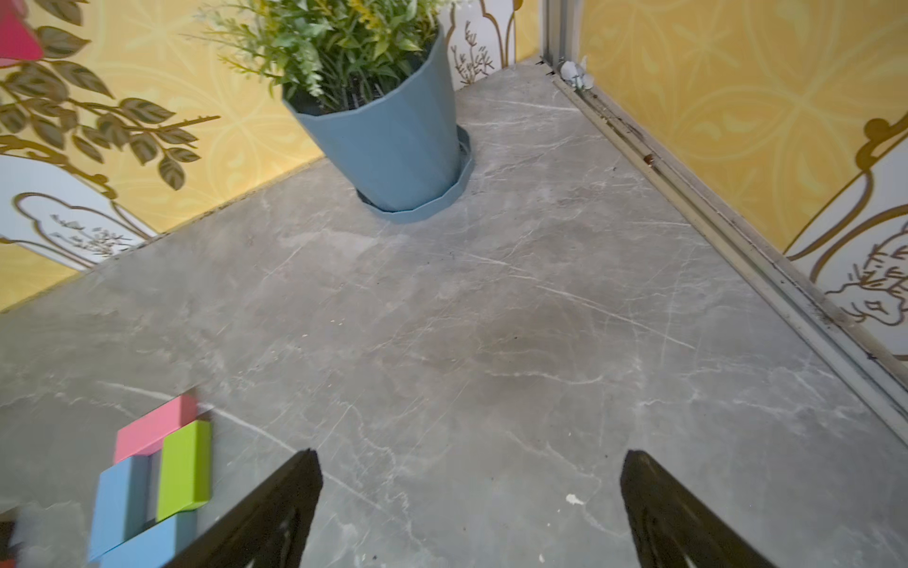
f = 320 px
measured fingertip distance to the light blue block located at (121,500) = 33 cm
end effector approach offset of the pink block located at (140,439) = 12 cm
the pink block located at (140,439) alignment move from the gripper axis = 27 cm left, 14 cm down
